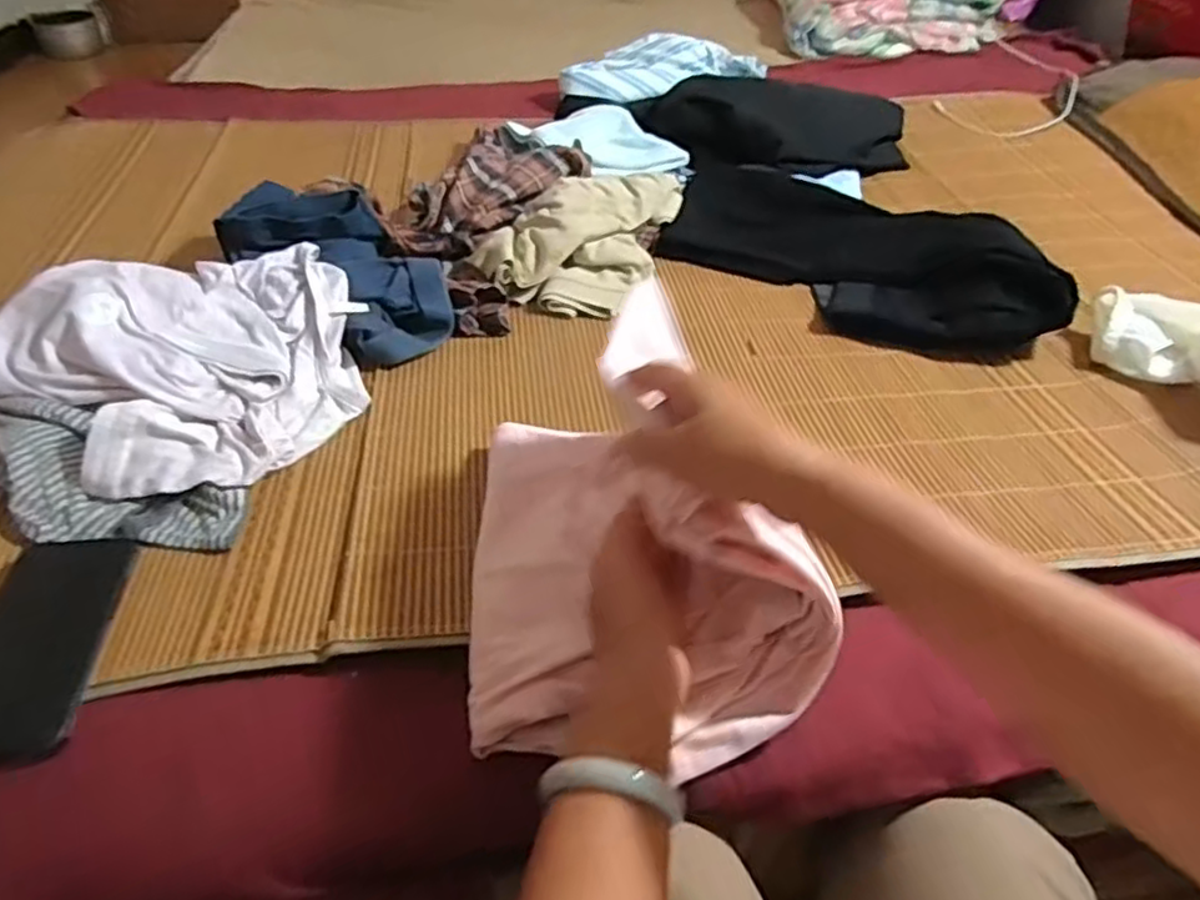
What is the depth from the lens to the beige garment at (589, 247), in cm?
95.2
